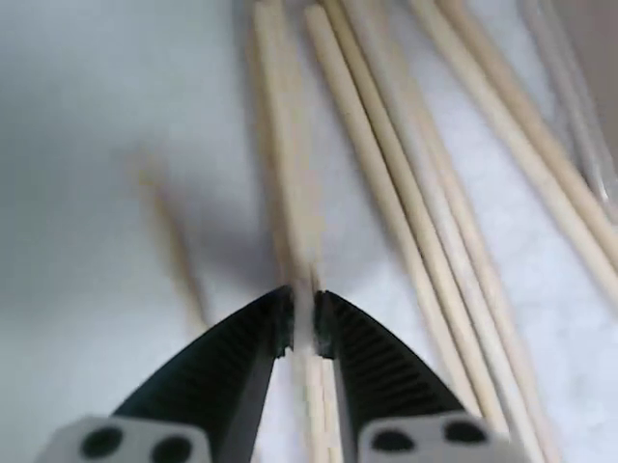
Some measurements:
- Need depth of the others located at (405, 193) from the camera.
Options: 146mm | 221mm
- 146mm
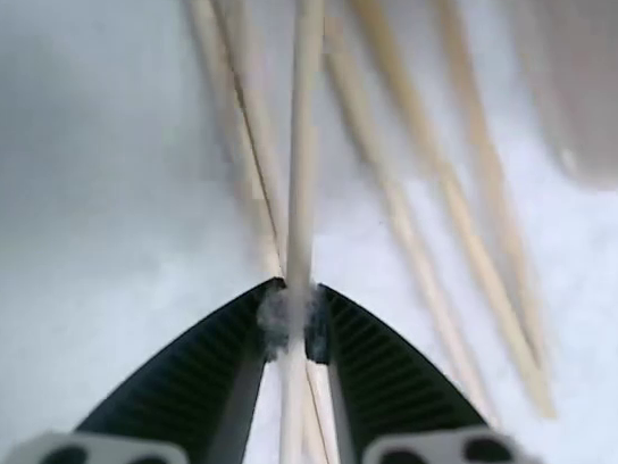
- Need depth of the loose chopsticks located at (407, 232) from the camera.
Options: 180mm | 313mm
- 180mm
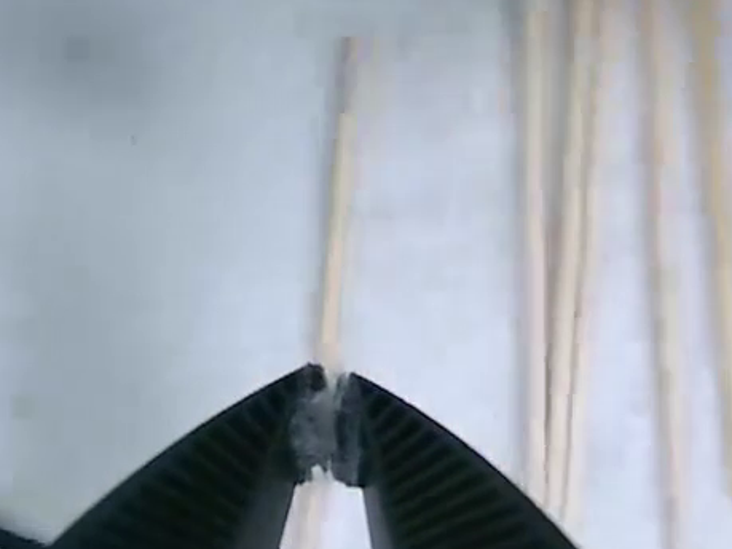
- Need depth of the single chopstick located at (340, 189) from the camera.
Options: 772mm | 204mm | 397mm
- 204mm
